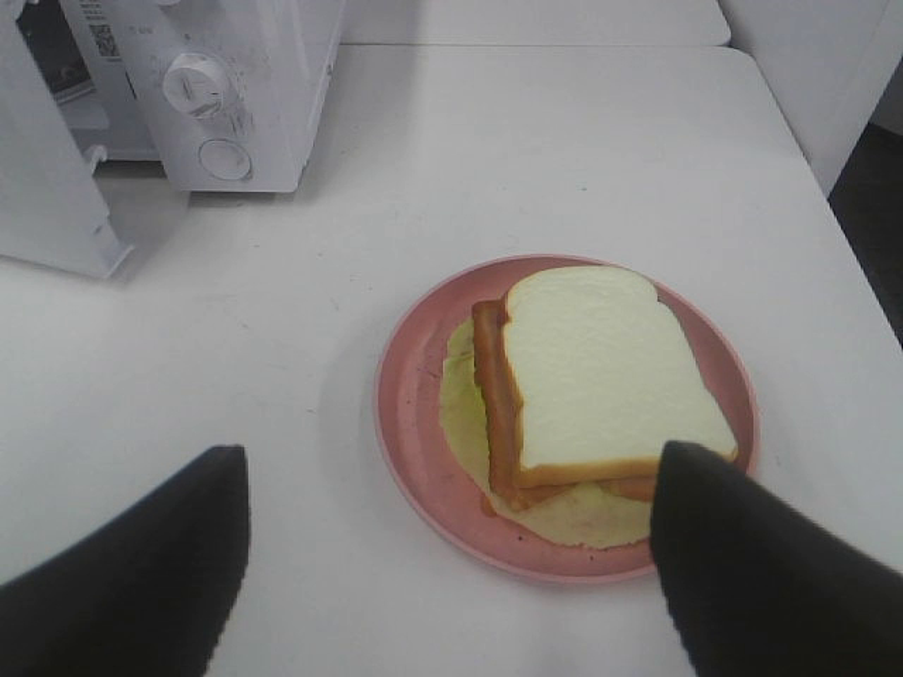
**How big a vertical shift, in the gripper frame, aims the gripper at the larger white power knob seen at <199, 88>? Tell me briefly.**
Should be 0.045 meters up.

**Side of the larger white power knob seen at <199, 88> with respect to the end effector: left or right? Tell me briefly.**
The larger white power knob seen at <199, 88>? left.

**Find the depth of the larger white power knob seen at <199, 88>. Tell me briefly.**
0.438 meters from the camera.

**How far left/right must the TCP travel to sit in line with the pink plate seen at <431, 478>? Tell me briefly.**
My estimate is 0.006 meters to the left.

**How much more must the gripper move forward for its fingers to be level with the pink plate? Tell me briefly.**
About 0.217 meters.

